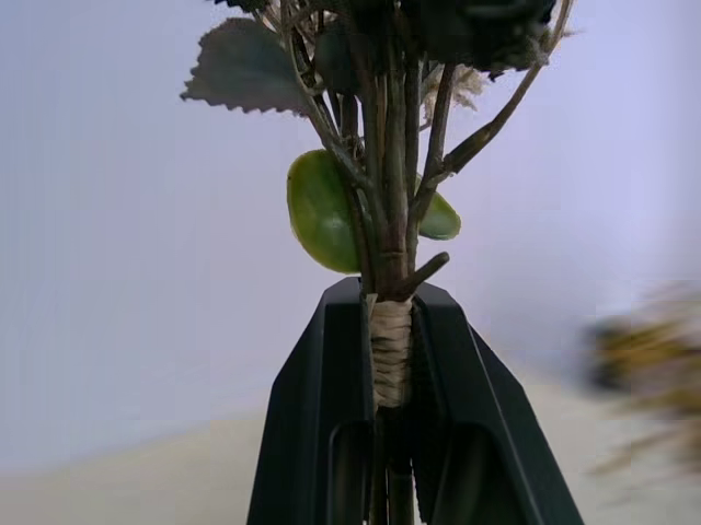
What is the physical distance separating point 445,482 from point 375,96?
6.6 centimetres

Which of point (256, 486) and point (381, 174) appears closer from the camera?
point (256, 486)

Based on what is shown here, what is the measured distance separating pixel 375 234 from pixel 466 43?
0.117ft

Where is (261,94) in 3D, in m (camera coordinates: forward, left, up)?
(0.097, 0.020, 0.038)

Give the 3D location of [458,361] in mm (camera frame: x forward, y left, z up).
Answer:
(67, -17, -15)

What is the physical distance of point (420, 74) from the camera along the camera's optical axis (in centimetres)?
8.1

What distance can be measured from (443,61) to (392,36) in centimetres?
1.0

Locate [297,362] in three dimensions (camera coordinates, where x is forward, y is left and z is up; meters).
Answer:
(0.068, 0.008, -0.016)

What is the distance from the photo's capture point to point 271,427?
62mm

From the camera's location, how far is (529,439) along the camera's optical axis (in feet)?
0.20

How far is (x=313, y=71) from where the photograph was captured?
8.9 cm

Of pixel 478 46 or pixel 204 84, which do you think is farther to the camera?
pixel 204 84

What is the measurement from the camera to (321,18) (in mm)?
84

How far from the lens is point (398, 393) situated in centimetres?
7.4

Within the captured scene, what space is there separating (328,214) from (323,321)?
0.03 m

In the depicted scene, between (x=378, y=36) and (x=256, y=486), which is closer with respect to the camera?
(x=256, y=486)

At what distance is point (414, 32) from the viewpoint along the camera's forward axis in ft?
0.24

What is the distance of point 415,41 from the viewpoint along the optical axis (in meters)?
0.07

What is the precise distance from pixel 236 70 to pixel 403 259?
5.8 cm

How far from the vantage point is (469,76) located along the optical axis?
89 mm

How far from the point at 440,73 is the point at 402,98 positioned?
0.01m
